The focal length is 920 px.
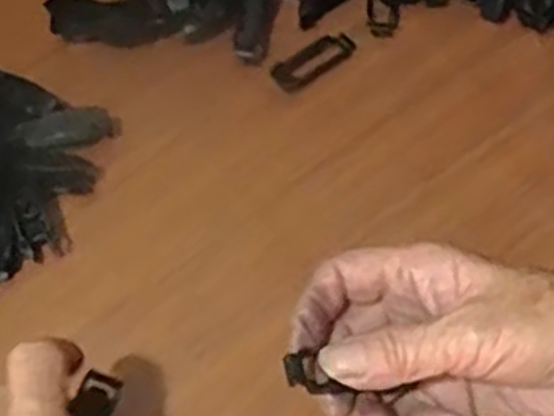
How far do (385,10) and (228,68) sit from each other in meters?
0.10

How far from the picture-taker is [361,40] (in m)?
0.55

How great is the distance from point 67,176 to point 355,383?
218 millimetres

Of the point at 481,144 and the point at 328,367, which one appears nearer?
the point at 328,367

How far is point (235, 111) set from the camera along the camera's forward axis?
1.712 ft

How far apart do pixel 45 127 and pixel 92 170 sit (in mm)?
34

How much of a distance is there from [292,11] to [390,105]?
9.1cm

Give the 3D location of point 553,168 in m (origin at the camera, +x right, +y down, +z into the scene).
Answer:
(0.152, -0.022, 0.500)

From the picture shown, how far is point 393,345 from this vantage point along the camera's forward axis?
0.34 meters

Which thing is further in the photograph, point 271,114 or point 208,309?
point 271,114

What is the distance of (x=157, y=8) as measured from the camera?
529mm

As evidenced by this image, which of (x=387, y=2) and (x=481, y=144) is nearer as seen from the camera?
(x=481, y=144)

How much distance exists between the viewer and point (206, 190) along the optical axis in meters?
0.49

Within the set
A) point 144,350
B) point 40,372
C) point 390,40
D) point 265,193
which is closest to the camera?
point 40,372

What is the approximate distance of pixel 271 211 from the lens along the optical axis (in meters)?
0.49

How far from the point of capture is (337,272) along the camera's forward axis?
0.37 meters

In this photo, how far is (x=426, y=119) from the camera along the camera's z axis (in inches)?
20.16

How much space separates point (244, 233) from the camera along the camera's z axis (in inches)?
18.86

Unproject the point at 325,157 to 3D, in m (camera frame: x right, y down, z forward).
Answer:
(0.027, -0.028, 0.503)

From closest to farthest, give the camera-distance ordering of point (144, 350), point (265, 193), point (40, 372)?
point (40, 372), point (144, 350), point (265, 193)

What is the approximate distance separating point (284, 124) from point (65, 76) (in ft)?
0.44

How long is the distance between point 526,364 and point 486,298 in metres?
0.03

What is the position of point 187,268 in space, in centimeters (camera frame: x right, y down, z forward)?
(-4.5, 3.0, 47.0)
